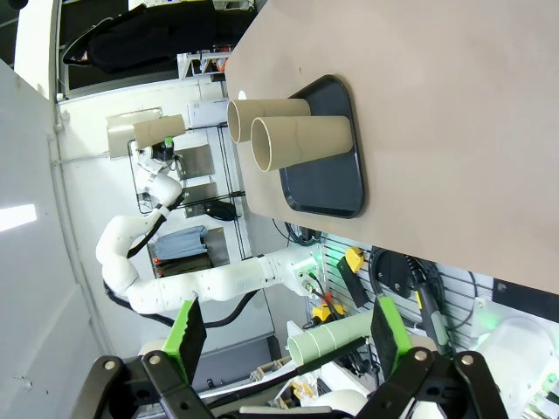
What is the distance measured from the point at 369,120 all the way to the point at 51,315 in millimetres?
3409

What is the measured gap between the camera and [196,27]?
201.5 cm

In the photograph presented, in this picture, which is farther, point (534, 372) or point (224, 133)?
point (224, 133)

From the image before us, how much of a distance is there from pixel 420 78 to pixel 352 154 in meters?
0.199

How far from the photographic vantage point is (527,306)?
1.228 ft

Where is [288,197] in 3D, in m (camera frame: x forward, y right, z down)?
(0.813, 0.018, -0.050)

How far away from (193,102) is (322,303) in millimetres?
3908

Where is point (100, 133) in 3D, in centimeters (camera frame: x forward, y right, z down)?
(375.6, -249.5, -115.6)

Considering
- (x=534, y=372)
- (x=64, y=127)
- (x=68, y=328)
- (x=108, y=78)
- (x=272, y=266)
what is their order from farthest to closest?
1. (x=108, y=78)
2. (x=64, y=127)
3. (x=68, y=328)
4. (x=272, y=266)
5. (x=534, y=372)

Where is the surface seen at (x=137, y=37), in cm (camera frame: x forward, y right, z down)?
(188.8, -105.2, -131.0)

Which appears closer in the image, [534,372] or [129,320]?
[534,372]

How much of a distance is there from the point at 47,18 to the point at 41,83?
97.5 centimetres

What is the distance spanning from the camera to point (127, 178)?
3.940 metres

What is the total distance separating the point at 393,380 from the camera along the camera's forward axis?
8.5cm

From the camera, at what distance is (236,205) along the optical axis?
176.94 inches

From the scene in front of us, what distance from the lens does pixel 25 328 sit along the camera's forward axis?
1.907 meters

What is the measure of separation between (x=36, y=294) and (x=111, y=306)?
171.3 centimetres

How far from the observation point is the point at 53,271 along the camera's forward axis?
284.6cm

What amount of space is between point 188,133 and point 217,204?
110.7 centimetres

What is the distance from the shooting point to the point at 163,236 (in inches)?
157.17

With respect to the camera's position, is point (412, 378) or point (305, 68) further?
point (305, 68)

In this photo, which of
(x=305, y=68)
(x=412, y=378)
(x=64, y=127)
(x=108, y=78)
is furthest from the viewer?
(x=108, y=78)

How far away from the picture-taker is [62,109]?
11.539ft
